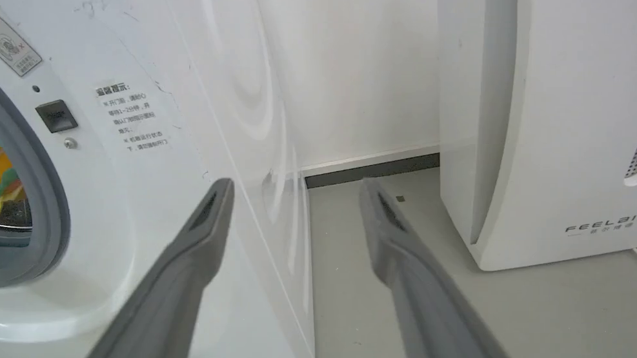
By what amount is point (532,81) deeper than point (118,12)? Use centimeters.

Something like 19.7 cm.

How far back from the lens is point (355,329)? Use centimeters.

Point (355,329) sits about 55.2 cm away.

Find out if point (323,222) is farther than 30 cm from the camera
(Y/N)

Y.

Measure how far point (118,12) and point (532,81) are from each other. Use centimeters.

Approximately 39.5 cm.

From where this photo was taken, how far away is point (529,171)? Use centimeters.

43.2 cm from the camera.

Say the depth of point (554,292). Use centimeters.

Point (554,292) sits about 53.9 cm away.

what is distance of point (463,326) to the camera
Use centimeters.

Approximately 6.6 cm.

